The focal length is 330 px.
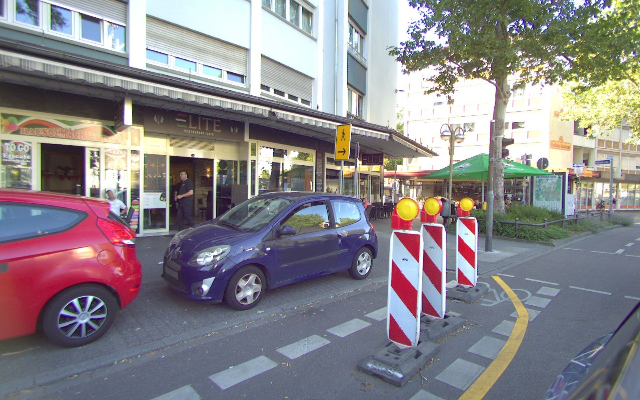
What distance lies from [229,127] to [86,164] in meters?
3.92

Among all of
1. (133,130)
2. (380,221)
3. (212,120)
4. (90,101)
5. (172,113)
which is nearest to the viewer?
(90,101)

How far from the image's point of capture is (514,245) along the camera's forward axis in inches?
369

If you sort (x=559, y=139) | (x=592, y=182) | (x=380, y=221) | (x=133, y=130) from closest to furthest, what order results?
(x=133, y=130) → (x=380, y=221) → (x=559, y=139) → (x=592, y=182)

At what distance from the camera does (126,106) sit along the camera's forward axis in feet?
23.7

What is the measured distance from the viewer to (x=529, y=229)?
1047 cm

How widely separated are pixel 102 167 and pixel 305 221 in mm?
5395

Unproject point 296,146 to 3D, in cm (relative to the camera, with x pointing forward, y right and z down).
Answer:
(1266, -72, -183)

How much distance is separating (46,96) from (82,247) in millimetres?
6227

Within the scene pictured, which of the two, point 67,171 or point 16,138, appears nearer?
point 16,138

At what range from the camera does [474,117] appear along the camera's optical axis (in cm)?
3169

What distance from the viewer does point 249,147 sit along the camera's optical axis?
10859 millimetres

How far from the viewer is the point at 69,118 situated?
303 inches

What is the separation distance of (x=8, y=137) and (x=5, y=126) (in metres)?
0.22

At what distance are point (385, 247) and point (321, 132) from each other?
544 cm

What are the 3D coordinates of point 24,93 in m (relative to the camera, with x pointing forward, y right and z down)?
(7.16, -6.30, -2.15)

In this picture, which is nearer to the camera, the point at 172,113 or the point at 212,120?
the point at 172,113

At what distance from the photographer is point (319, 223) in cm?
555

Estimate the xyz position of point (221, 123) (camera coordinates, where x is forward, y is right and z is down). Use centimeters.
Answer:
(1015, -290, -216)

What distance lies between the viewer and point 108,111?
8.18m

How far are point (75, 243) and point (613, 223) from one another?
65.4ft

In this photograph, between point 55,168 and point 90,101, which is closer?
point 90,101

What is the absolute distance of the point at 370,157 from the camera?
1736cm
